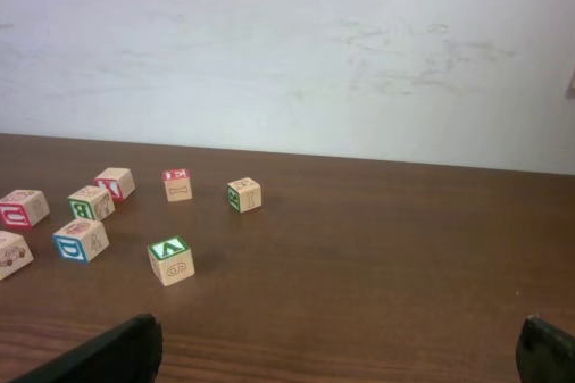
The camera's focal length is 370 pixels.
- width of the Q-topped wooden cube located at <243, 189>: 4.1 centimetres
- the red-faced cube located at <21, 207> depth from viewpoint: 39.3 centimetres
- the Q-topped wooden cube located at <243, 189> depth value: 44.9 centimetres
